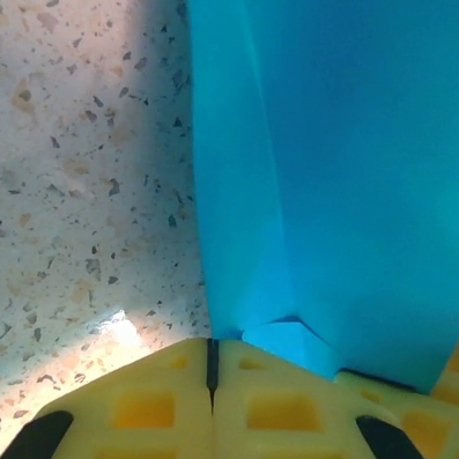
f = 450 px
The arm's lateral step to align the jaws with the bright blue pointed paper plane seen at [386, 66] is 3.5 cm right.
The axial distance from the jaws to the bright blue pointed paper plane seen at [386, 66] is 2.7 cm.
